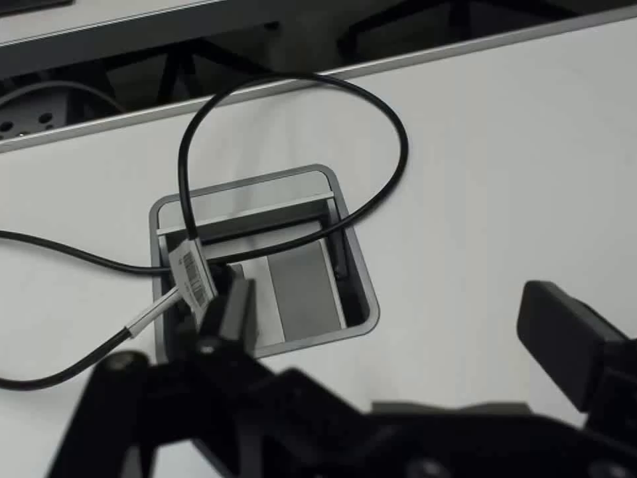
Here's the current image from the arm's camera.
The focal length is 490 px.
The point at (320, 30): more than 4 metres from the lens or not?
nope
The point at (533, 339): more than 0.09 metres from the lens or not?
yep
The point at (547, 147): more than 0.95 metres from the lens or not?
nope
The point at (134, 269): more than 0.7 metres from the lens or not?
nope
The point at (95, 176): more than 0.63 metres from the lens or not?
nope
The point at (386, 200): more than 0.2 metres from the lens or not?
yep
